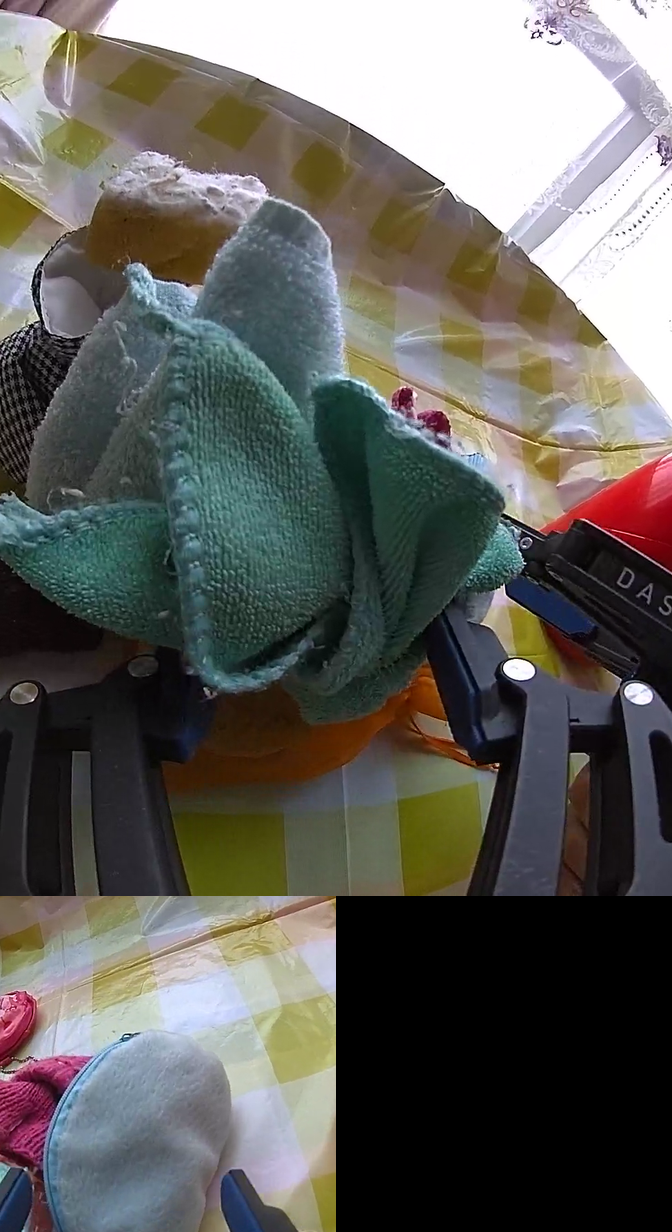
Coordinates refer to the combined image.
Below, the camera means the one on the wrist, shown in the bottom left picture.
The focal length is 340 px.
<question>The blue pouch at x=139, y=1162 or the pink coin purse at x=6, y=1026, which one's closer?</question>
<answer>Comparing the pink coin purse at x=6, y=1026 with the blue pouch at x=139, y=1162, the nearer to the camera is the blue pouch.</answer>
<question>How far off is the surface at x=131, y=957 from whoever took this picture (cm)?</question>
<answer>Looking through the camera, the surface at x=131, y=957 is about 29 centimetres away.</answer>
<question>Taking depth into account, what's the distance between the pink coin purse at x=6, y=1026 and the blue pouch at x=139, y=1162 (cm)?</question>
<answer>The distance of the pink coin purse at x=6, y=1026 from the blue pouch at x=139, y=1162 is about 20 centimetres.</answer>
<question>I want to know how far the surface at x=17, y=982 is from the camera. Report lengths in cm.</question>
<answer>The surface at x=17, y=982 sits 33 centimetres from the camera.</answer>
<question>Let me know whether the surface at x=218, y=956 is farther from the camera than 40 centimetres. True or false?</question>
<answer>False.</answer>
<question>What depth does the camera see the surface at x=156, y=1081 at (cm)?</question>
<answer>The camera is separated from the surface at x=156, y=1081 by 14 centimetres.</answer>
